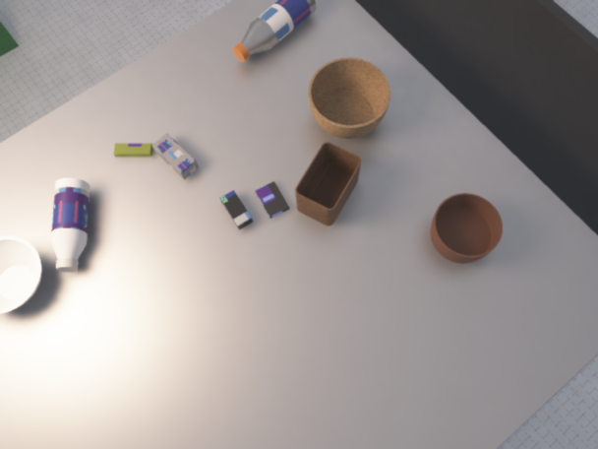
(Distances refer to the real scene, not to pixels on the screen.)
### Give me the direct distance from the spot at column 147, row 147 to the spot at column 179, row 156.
7 centimeters

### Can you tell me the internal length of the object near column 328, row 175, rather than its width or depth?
10 centimeters

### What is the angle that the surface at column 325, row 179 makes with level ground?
0 degrees

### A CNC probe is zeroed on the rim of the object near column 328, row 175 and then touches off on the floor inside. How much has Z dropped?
7 centimeters

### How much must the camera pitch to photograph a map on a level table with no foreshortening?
21 degrees

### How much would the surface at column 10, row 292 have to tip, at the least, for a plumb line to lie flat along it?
89 degrees

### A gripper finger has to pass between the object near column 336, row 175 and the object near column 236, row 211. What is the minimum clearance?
7 centimeters

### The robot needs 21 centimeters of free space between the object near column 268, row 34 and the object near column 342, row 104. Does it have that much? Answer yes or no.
no

